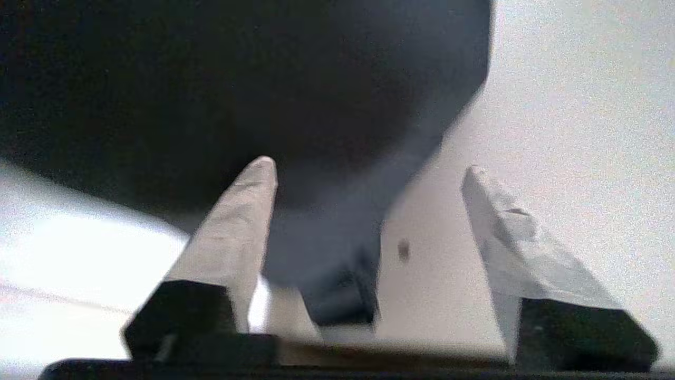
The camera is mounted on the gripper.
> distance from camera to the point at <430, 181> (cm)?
About 29.3 cm.
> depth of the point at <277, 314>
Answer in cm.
About 26.6 cm.
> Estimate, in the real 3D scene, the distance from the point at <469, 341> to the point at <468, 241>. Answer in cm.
About 7.1 cm.
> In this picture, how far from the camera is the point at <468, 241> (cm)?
About 26.3 cm.
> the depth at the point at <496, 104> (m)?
About 0.303 m.
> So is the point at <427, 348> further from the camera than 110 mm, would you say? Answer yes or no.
Yes.
